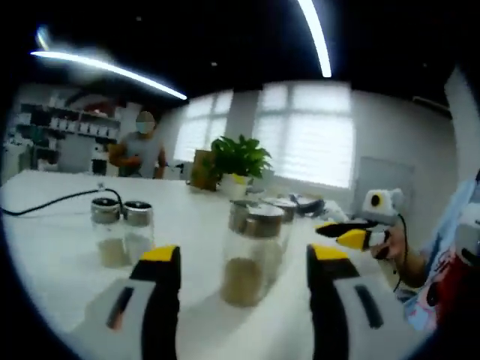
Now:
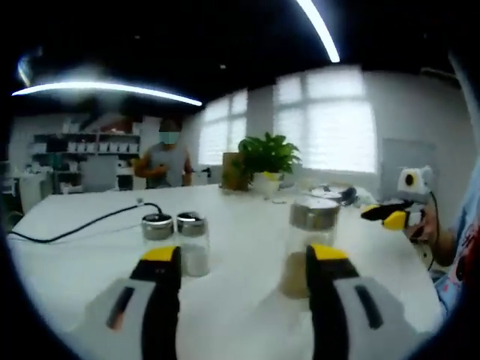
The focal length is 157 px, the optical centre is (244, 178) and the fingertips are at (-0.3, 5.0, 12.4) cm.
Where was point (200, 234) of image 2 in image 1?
[145, 224]
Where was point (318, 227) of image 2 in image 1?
[258, 235]
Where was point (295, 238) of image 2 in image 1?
[234, 244]
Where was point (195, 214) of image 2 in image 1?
[144, 204]
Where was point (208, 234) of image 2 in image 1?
[152, 225]
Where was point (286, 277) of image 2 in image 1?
[225, 282]
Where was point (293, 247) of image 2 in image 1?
[233, 252]
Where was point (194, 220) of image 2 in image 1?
[139, 210]
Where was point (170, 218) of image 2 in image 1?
[117, 204]
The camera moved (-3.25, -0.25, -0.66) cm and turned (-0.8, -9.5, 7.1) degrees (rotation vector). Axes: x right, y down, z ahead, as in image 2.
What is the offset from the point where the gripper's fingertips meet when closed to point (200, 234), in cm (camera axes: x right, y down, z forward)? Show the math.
Same point in image 1: (145, 224)
Lens distortion: too large to triangulate
Depth by eye ≈ 18.5 cm
Right of the camera ≈ -5.7 cm
Down from the camera ≈ 7.2 cm
From the fingertips = (right, down, depth) − fingertips = (-5.7, 7.2, 18.5) − (-0.3, 5.0, 12.4) = (-5.4, 2.2, 6.1) cm
Between the fingers? no
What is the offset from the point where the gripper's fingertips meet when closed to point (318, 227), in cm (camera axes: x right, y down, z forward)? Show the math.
Same point in image 1: (258, 235)
Lens distortion: too large to triangulate
Depth by eye ≈ 13.5 cm
Right of the camera ≈ 7.2 cm
Down from the camera ≈ 4.8 cm
From the fingertips = (right, down, depth) − fingertips = (7.2, 4.8, 13.5) − (-0.3, 5.0, 12.4) = (7.5, -0.2, 1.1) cm
Between the fingers? no
